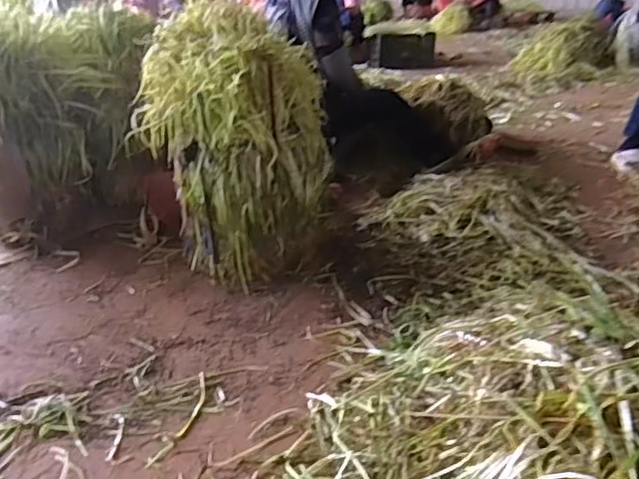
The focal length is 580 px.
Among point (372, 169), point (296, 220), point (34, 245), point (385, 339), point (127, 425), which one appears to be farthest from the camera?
point (372, 169)

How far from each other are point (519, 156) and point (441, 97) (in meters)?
0.42

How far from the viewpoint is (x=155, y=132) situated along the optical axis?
1520 mm

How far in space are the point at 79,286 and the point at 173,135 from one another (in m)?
0.51

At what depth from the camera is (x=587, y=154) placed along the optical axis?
2538 millimetres

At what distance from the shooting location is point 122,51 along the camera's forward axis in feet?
6.34

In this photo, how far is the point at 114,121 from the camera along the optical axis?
1.93m

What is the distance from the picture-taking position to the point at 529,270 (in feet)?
5.42

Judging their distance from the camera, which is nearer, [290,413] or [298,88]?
[290,413]

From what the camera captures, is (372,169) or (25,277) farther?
(372,169)

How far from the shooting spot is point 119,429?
1.10 metres

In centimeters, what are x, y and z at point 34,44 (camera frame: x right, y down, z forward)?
(-84.0, -57.5, 166.8)

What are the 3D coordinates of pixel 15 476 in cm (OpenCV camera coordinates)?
(-53.9, 42.1, 99.5)

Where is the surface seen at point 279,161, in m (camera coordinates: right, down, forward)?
(-0.102, -0.195, 1.457)

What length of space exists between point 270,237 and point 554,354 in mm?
825

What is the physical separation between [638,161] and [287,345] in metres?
1.66

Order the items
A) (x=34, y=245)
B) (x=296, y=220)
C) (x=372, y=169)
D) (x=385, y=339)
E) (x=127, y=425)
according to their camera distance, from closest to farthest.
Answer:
1. (x=127, y=425)
2. (x=385, y=339)
3. (x=296, y=220)
4. (x=34, y=245)
5. (x=372, y=169)

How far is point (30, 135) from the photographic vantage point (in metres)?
1.70

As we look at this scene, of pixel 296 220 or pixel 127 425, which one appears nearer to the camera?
pixel 127 425

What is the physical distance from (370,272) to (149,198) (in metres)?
0.74

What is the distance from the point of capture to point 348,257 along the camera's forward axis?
1797 mm

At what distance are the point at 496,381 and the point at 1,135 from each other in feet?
4.81

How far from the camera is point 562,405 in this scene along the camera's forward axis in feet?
2.68
